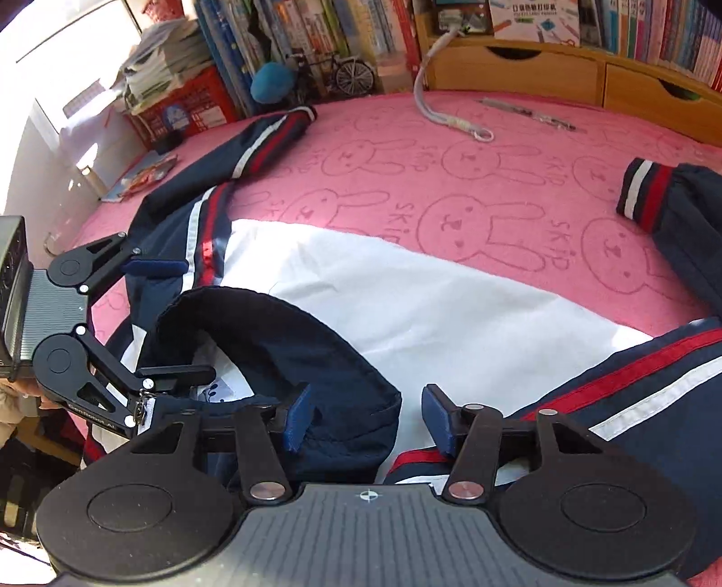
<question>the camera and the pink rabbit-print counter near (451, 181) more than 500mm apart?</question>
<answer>no</answer>
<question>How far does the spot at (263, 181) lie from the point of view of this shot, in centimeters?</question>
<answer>37.6cm</answer>
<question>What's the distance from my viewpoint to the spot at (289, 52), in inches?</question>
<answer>17.3in</answer>
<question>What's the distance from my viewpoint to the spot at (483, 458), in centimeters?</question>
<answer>6.7cm</answer>
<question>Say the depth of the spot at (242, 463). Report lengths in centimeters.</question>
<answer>6.5cm</answer>
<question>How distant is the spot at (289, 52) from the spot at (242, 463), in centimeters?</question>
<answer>60.9cm</answer>
